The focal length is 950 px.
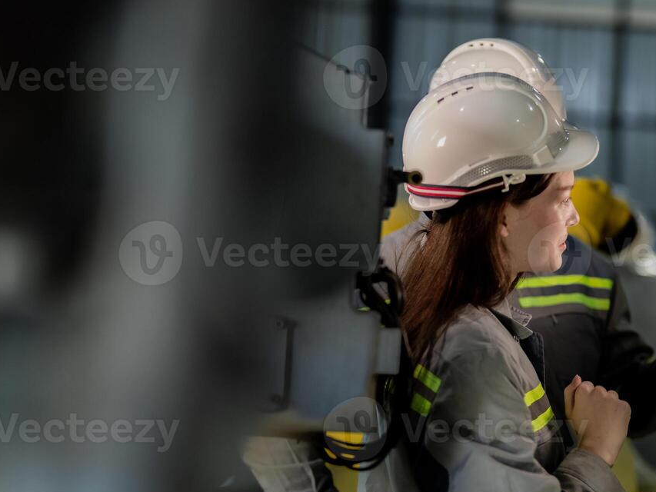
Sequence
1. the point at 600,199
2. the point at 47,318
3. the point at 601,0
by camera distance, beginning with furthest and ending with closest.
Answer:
the point at 601,0 > the point at 600,199 > the point at 47,318

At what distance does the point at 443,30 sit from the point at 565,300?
10811 mm

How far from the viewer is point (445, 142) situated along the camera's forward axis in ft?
5.26

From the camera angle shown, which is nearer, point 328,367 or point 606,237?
point 328,367

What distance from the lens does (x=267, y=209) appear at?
4.61 ft

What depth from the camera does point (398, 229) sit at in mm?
2254

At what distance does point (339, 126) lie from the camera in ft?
4.78

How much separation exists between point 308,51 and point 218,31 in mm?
137

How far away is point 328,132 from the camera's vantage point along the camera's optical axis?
1443mm

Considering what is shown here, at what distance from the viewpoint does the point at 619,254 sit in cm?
318

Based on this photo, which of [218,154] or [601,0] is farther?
[601,0]

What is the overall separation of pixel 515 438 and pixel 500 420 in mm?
35

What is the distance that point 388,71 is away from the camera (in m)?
12.4

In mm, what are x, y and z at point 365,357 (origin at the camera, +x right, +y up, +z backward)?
(57, -169, -1436)

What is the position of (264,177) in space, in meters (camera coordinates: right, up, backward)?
(-0.09, 0.10, -1.39)

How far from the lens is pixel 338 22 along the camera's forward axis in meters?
12.6

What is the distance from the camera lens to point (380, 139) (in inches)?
57.9

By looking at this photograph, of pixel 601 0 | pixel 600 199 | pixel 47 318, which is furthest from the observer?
pixel 601 0

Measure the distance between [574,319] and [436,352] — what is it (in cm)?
91

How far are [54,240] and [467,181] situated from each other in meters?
0.67

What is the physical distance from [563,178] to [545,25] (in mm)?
11599

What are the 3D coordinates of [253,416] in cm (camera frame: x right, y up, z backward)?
(-11, -25, -141)

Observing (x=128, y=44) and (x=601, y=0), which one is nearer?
(x=128, y=44)
